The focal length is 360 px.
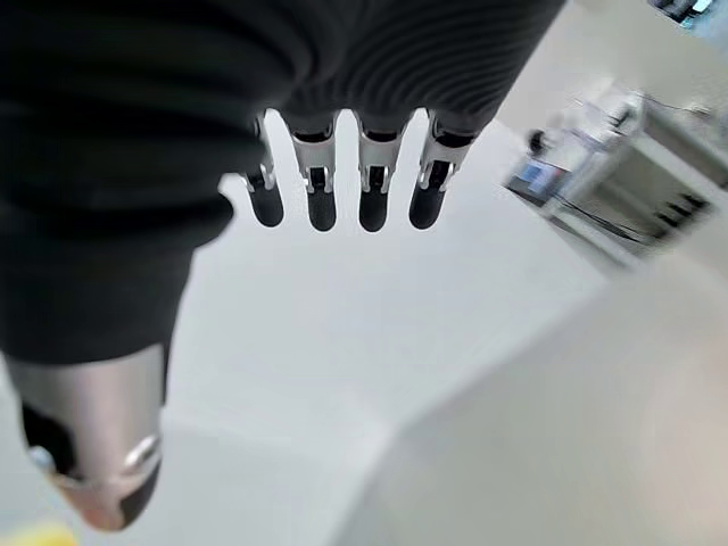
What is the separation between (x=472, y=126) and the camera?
103 mm

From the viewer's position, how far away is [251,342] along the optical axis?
60.7 centimetres

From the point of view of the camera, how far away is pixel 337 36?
61mm

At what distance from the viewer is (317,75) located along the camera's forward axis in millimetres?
66

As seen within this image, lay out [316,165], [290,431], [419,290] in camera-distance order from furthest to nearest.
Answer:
1. [419,290]
2. [290,431]
3. [316,165]

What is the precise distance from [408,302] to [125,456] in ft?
2.308

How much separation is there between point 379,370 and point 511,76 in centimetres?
59.7

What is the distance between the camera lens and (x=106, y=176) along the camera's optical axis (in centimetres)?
5.1

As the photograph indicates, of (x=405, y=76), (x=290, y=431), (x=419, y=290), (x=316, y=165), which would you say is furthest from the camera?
(x=419, y=290)

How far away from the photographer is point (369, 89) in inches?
3.10

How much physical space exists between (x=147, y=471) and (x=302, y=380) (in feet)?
1.779

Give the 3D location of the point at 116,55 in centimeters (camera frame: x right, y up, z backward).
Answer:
(-2.9, 3.0, -4.6)

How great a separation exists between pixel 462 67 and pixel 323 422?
0.564 m

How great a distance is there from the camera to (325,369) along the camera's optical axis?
2.035 feet

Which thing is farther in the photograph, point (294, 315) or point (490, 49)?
point (294, 315)

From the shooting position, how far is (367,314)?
0.703m

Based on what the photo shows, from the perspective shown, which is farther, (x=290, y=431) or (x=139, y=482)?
(x=290, y=431)

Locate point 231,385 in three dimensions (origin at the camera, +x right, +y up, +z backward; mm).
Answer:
(-183, -149, -566)

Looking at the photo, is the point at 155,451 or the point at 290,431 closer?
the point at 155,451

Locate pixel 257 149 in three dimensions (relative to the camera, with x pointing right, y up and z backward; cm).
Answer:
(-1.6, 2.5, -6.5)

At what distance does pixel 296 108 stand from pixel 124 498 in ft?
0.308

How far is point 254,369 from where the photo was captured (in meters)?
0.589

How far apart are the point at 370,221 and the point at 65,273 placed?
15.9 centimetres
